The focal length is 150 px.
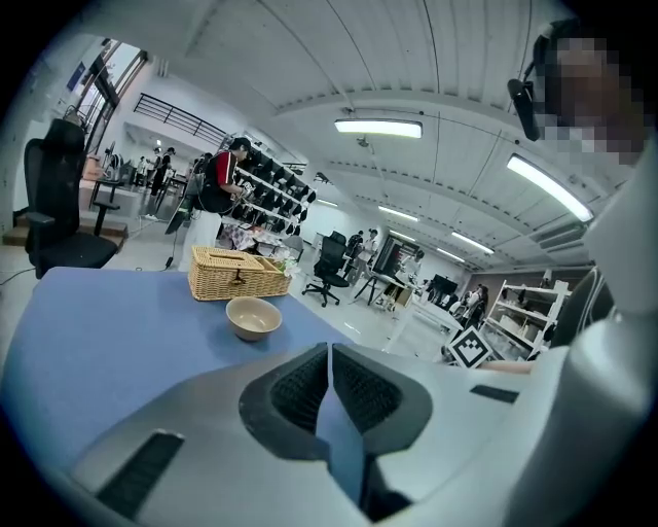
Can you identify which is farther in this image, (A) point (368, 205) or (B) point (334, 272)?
(A) point (368, 205)

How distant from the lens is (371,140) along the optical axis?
7.247 ft

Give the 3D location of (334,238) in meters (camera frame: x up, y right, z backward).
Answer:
(0.491, 0.132, -2.669)

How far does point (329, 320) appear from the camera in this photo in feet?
6.900

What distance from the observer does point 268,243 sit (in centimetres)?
202.6

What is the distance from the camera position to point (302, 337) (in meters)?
0.372

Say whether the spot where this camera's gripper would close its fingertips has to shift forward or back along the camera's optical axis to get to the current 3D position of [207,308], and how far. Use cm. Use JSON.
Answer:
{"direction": "forward", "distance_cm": 19.1}

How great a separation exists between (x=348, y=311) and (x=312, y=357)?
8.806 ft

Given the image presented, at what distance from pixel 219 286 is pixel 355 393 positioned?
0.383m

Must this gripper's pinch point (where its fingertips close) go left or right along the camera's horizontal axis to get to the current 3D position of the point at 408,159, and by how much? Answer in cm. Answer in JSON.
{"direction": "right", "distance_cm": 143.8}

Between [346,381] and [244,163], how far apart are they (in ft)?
9.065

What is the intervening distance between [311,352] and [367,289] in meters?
4.469

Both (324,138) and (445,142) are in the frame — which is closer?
(445,142)

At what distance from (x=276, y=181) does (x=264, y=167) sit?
1.265ft

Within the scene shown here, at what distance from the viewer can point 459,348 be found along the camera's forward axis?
0.213 m

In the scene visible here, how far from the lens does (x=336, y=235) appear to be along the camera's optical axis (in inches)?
106.61

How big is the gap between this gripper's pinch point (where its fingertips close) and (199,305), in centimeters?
35.6

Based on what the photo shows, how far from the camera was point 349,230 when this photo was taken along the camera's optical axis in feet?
15.420

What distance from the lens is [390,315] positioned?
10.904ft

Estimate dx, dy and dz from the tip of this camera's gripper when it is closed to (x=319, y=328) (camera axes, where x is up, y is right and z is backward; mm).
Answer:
(-132, -31, -331)

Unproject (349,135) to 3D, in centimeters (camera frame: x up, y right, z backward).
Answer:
(238.3, 40.0, -231.1)

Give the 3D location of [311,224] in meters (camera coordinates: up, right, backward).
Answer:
(1.458, -0.562, -5.315)

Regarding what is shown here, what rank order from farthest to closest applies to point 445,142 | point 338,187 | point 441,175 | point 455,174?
point 338,187, point 441,175, point 455,174, point 445,142

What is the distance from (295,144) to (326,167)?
3.509 ft

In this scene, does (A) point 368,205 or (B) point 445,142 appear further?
(A) point 368,205

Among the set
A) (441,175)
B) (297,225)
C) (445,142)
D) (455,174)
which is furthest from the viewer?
(297,225)

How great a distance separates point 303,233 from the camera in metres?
5.495
